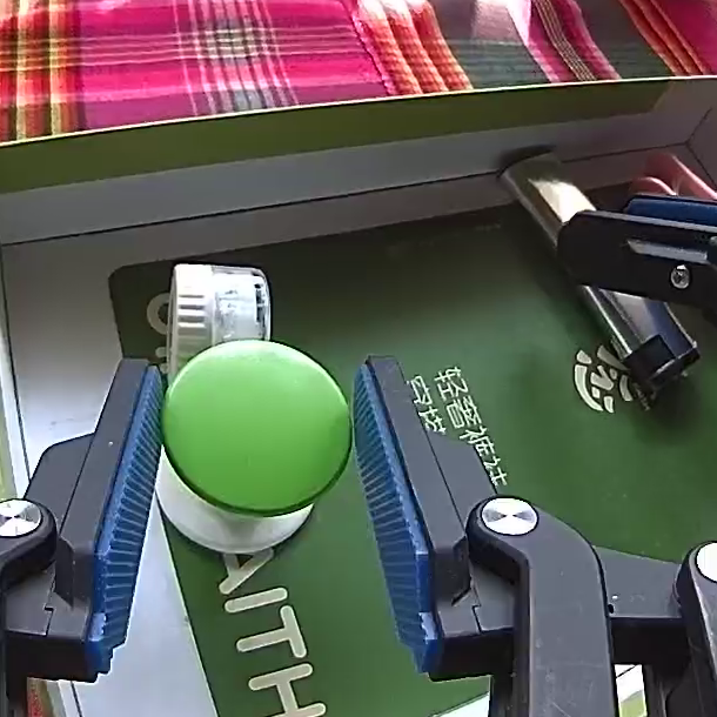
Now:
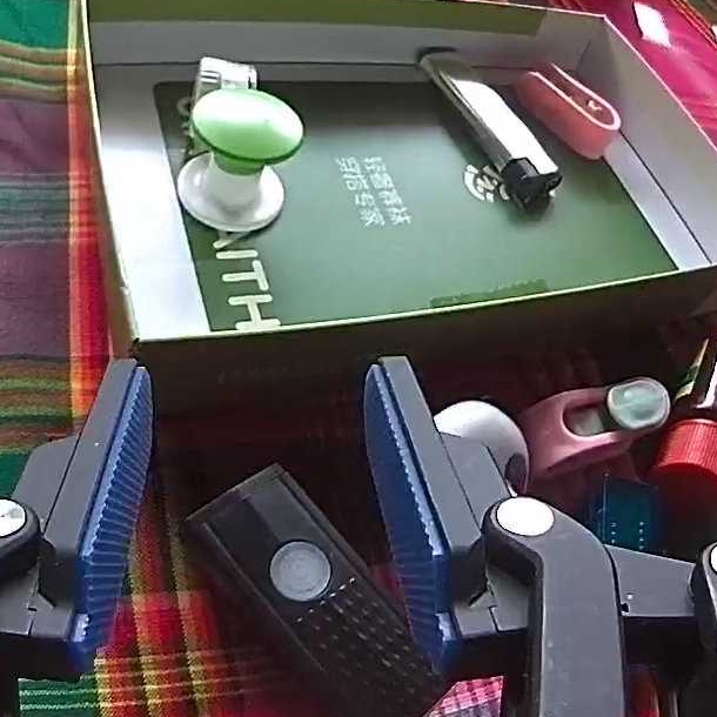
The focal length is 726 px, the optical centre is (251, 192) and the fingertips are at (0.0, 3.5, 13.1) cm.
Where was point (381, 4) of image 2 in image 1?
[445, 105]
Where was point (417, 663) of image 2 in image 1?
out of view
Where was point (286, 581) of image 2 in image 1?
out of view
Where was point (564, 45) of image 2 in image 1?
[679, 115]
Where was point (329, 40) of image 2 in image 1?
[372, 164]
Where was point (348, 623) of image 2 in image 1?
out of view
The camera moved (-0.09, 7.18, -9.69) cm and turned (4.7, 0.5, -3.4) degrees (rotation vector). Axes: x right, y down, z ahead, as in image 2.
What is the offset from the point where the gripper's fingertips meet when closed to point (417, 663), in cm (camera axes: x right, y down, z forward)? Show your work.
Match in image 1: out of view, so can't triangulate
Depth by eye ≈ 12.3 cm
Right of the camera ≈ 3.4 cm
Down from the camera ≈ 9.6 cm
Offset = (right, down, depth) - fingertips = (3.4, 9.6, 12.3) - (0.0, 3.5, 13.1) = (3.4, 6.1, -0.8) cm
Between the fingers? no
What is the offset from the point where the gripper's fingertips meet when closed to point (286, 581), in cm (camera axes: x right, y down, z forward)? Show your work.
Match in image 1: out of view, so can't triangulate
Depth by eye ≈ 13.4 cm
Right of the camera ≈ 0.7 cm
Down from the camera ≈ 8.0 cm
Offset = (right, down, depth) - fingertips = (0.7, 8.0, 13.4) - (0.0, 3.5, 13.1) = (0.7, 4.5, 0.3) cm
Between the fingers? no
